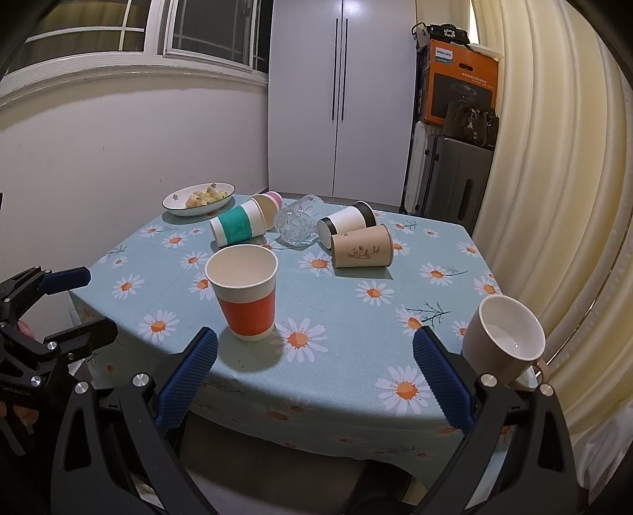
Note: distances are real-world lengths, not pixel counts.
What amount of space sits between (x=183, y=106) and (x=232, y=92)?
1.403 ft

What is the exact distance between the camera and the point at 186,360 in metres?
0.079

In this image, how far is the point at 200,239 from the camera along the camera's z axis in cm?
45.0

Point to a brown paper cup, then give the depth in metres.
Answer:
(362, 246), 0.353 metres

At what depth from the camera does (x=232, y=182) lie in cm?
134.3

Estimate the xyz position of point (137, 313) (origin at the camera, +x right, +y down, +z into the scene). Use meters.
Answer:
(-0.252, 0.071, 0.276)

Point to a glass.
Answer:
[298, 225]

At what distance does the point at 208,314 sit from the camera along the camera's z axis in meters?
0.291

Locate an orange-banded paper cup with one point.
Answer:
(245, 293)

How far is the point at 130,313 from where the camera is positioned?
27.3 cm

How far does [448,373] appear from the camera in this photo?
0.072 metres

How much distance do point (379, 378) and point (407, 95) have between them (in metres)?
1.640

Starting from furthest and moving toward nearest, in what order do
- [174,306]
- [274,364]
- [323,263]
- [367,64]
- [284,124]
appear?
1. [284,124]
2. [367,64]
3. [323,263]
4. [174,306]
5. [274,364]

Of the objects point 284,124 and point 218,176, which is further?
point 284,124

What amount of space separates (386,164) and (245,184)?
95.9 cm

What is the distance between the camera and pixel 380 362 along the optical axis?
243mm

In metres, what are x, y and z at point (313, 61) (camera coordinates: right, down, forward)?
(0.001, -1.333, 1.203)

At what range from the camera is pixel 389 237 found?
351 millimetres

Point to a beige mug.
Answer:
(503, 341)

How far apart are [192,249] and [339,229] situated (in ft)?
0.902

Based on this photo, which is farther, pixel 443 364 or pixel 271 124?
pixel 271 124

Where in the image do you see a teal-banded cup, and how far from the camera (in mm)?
(238, 227), 408 mm
